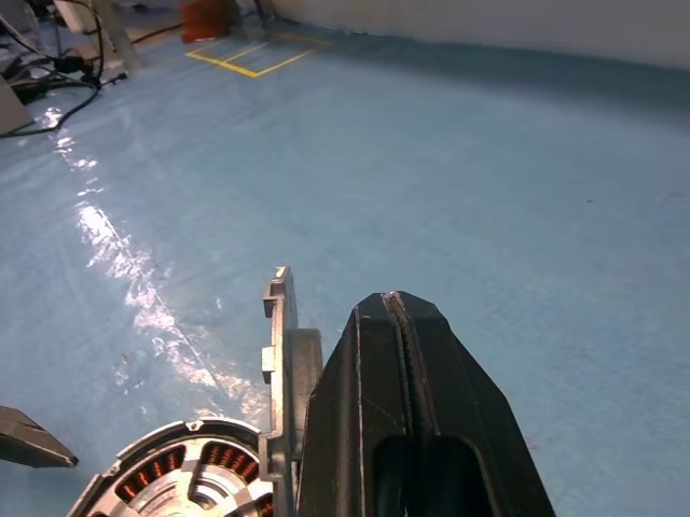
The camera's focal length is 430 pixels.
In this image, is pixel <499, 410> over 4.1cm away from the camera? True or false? true
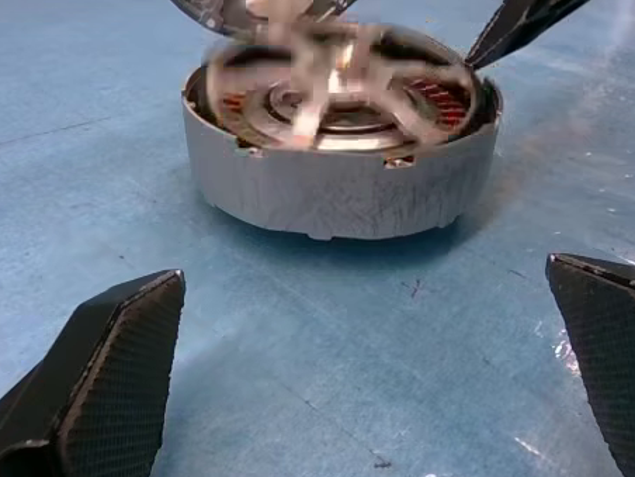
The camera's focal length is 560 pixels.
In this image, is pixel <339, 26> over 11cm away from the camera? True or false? true
